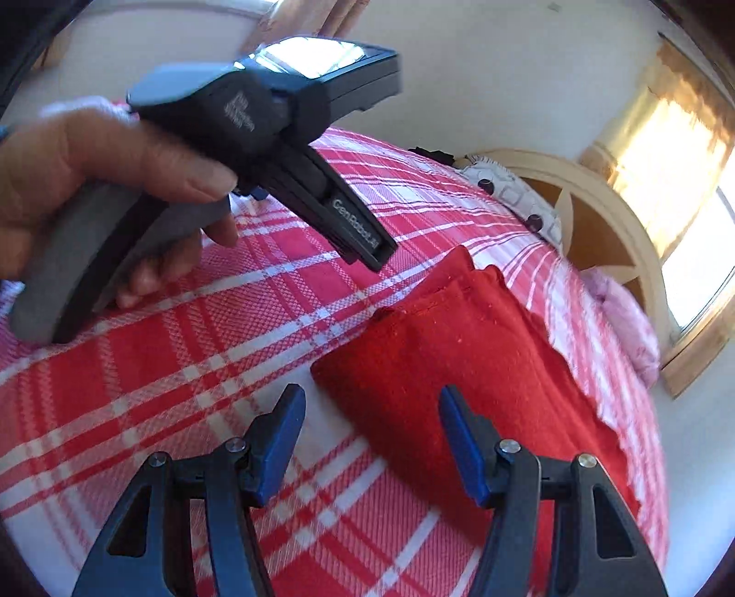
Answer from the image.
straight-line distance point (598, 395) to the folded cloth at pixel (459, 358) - 39 cm
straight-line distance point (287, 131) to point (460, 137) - 193 cm
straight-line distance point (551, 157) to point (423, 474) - 178 cm
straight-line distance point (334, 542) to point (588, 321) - 84 cm
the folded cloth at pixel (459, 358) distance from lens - 16 cm
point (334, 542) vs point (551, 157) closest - point (334, 542)
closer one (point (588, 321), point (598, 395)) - point (598, 395)
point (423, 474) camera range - 12 cm
